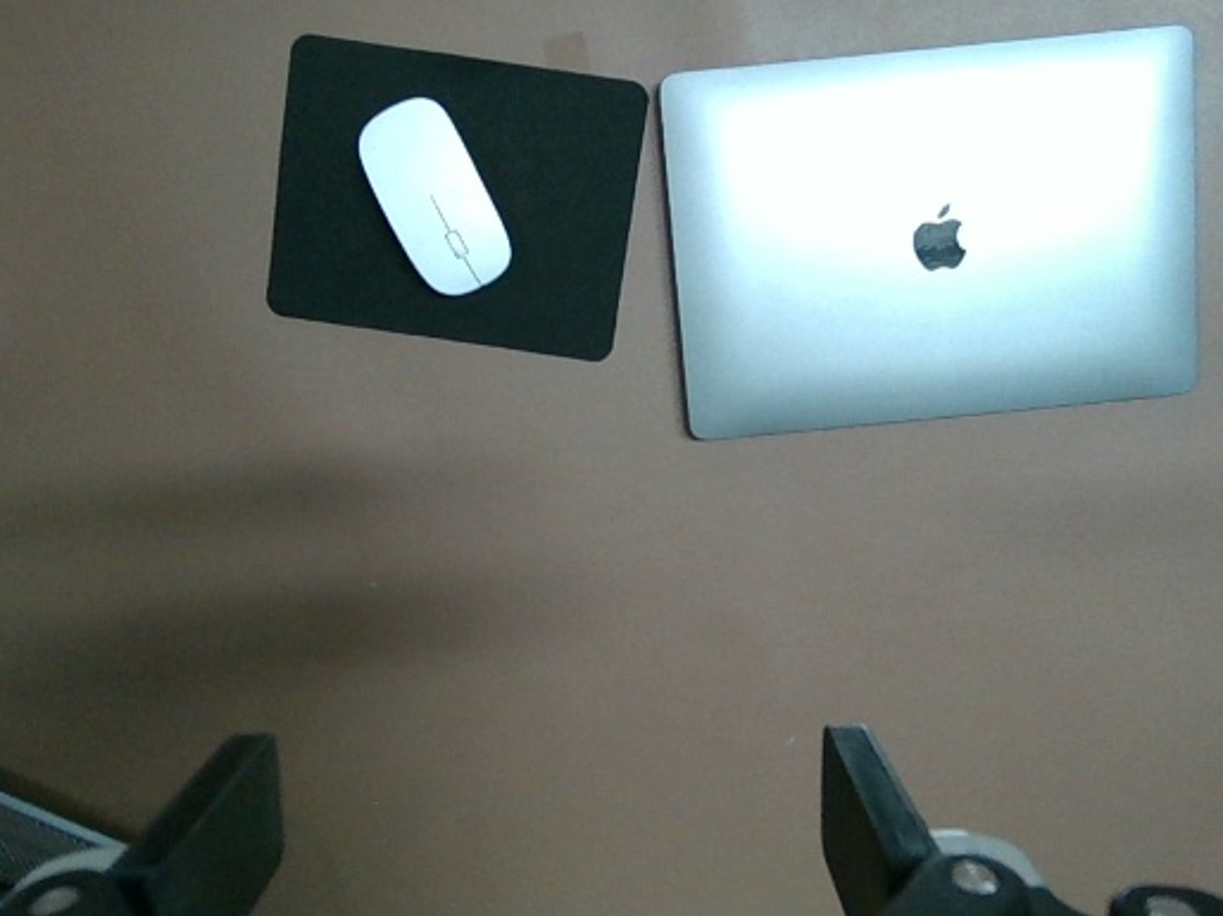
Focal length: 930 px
| breadth of the silver-grey laptop at (948, 231) | 210 mm |
| length of the silver-grey laptop at (948, 231) | 302 mm |
| depth reading for the silver-grey laptop at (948, 231) | 530 mm |
